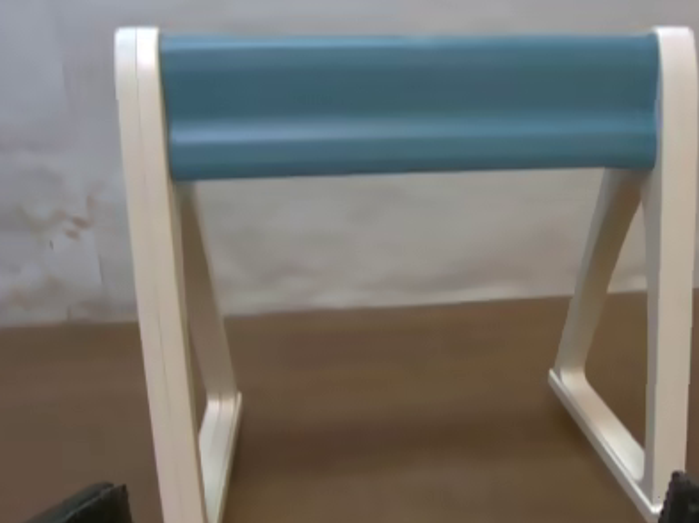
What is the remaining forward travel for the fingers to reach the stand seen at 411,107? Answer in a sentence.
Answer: Depth-wise, along the approach, the stand seen at 411,107 lies in front of the fingers by 9.6 in.
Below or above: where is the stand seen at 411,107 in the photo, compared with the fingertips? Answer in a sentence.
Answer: In the photo, the stand seen at 411,107 is above the fingertips.
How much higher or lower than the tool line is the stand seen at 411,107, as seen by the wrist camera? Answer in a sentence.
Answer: Looking through the wrist camera, the vertical separation between the gripper's forward line and the stand seen at 411,107 is 0.9 in up.
